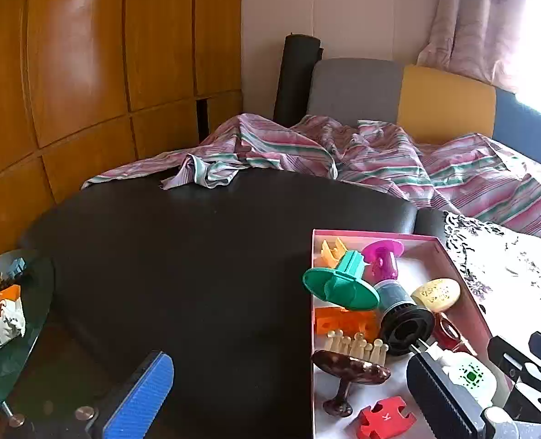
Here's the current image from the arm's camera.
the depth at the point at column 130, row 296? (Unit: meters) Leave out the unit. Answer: 0.327
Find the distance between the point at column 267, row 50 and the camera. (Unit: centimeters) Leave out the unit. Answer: 135.3
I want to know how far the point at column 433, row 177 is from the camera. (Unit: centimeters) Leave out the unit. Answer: 70.7
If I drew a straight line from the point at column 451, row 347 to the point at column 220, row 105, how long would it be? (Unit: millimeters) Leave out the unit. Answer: 1445
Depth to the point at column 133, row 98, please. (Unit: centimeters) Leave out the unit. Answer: 92.0
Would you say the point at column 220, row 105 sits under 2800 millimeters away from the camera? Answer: yes
